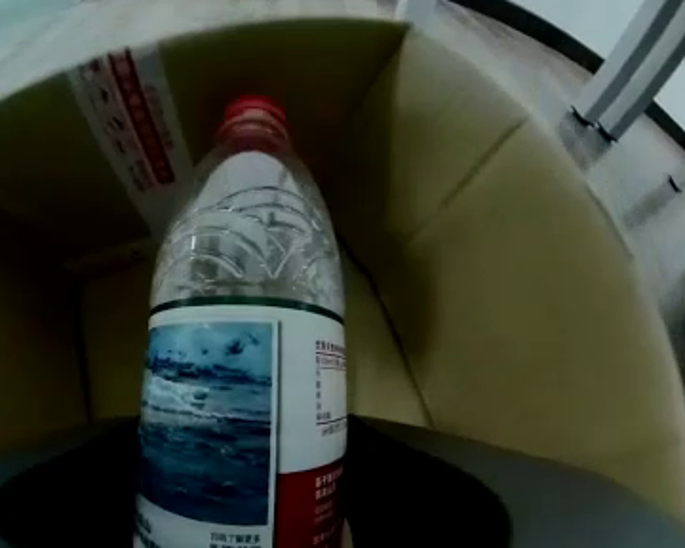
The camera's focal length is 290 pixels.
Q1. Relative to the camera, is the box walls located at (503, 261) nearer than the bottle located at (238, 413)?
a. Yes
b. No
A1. b

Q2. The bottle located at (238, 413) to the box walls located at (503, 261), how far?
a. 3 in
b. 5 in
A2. b

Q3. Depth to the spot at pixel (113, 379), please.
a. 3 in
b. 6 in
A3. b

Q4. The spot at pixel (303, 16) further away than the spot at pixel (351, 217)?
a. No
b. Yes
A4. a

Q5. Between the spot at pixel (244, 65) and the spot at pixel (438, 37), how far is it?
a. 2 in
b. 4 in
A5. b

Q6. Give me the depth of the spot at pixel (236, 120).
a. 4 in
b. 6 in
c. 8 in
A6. a

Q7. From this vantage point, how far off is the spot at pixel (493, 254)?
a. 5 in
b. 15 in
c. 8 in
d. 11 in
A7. a

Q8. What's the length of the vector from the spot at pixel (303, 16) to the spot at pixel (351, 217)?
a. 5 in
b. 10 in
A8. a

